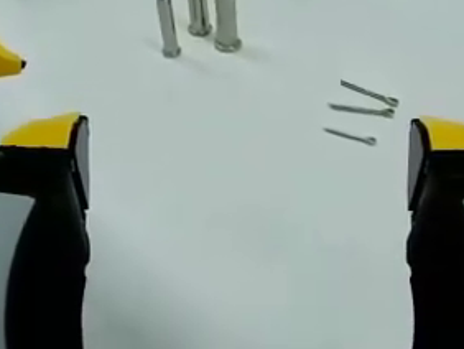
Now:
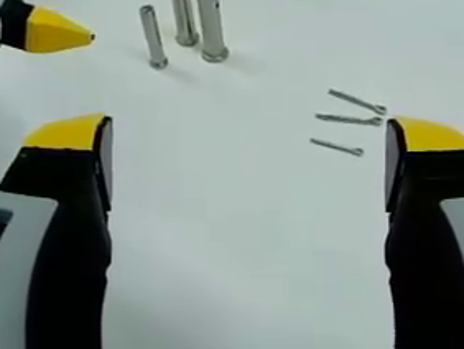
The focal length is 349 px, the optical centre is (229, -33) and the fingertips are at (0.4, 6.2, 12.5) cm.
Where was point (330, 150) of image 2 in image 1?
[343, 139]
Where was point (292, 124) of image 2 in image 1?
[304, 115]
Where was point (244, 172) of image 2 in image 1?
[258, 160]
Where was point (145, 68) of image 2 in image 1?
[158, 57]
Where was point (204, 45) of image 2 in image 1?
[218, 35]
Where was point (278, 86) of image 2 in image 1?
[291, 77]
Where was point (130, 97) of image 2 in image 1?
[142, 86]
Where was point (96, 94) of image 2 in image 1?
[106, 82]
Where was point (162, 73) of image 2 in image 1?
[174, 62]
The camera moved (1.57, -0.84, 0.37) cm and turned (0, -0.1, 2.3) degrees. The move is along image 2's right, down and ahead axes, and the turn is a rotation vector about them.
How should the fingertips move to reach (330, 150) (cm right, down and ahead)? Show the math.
Same point in image 1: (343, 139)
Lens distortion: too large to triangulate
Estimated depth ≈ 22.0 cm
Right of the camera ≈ 7.3 cm
Down from the camera ≈ 13.3 cm
Offset = (right, down, depth) - fingertips = (7.3, 13.3, 22.0) - (0.4, 6.2, 12.5) = (6.9, 7.1, 9.5) cm
Would the fingertips close on that exact spot? no
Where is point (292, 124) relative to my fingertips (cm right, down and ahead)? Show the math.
Same point in image 1: (304, 115)
Lens distortion: too large to triangulate
Estimated depth ≈ 24.9 cm
Right of the camera ≈ 4.9 cm
Down from the camera ≈ 12.2 cm
Offset = (right, down, depth) - fingertips = (4.9, 12.2, 24.9) - (0.4, 6.2, 12.5) = (4.5, 6.0, 12.4) cm
Would the fingertips close on that exact spot? no
